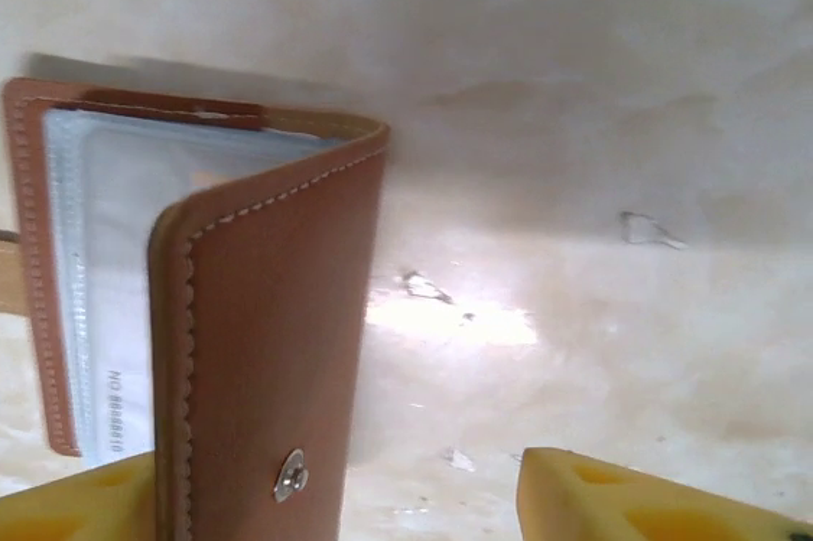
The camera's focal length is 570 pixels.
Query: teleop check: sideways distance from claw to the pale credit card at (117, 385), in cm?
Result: left: 5.9cm
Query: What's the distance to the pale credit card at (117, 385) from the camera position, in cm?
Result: 14.2cm
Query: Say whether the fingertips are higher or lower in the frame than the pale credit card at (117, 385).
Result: lower
